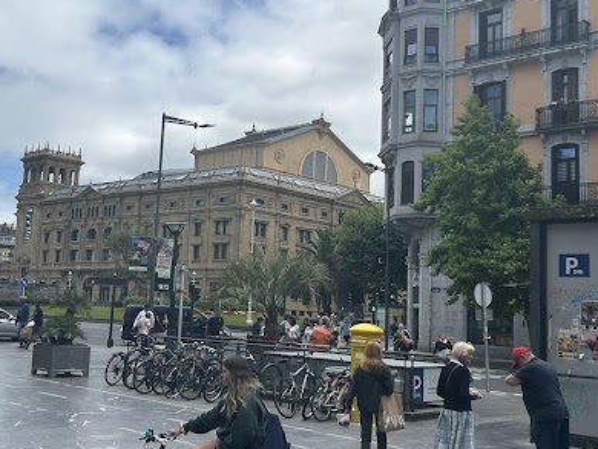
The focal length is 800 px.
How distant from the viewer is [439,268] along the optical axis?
31905 millimetres

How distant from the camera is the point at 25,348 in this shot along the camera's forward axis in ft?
102

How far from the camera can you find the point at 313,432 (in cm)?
1346

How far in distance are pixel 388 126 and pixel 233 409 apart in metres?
37.7

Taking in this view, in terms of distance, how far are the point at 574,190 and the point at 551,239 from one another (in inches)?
976

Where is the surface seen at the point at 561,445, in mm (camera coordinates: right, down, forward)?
(2937, 2478, 9377)

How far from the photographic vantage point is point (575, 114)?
1452 inches

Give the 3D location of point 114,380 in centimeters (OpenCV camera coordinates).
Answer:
(-444, 376, 1911)

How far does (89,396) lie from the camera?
16806 mm

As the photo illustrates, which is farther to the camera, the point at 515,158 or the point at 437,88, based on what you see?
the point at 437,88

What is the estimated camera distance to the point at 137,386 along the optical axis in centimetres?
1813

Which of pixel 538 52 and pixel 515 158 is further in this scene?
pixel 538 52

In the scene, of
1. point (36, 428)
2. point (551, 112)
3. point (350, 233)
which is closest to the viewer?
point (36, 428)

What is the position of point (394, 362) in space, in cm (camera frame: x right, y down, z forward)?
(188, 273, 1621)

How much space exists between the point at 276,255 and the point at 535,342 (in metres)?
42.8

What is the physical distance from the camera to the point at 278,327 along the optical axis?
108 ft

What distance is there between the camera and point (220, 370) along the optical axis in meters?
17.2

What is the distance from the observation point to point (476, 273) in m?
29.3

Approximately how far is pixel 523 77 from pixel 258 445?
1401 inches

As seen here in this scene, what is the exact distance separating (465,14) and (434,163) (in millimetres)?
12399

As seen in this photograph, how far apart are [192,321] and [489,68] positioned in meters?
19.3

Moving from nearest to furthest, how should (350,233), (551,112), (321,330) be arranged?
(321,330), (551,112), (350,233)
